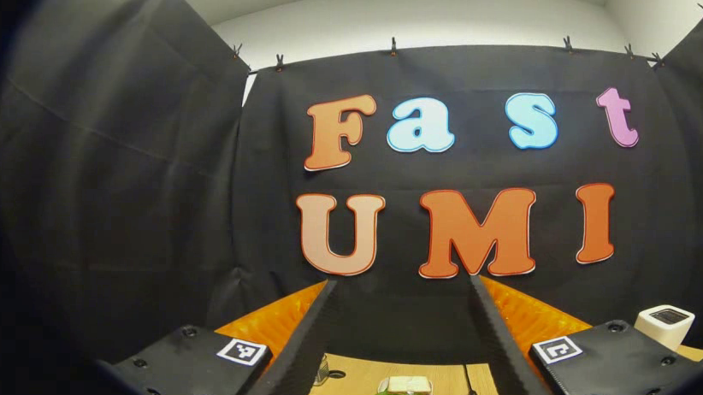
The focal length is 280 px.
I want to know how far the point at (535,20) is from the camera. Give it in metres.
Roughly 1.342 metres.
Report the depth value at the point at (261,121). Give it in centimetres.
Roughly 106.6 centimetres.
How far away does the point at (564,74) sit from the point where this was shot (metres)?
Roughly 0.712 metres.
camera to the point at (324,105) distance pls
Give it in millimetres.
Roughly 1024 millimetres.
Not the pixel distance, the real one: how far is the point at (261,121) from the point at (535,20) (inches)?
Roughly 88.1 inches.
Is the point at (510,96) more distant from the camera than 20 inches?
Yes.
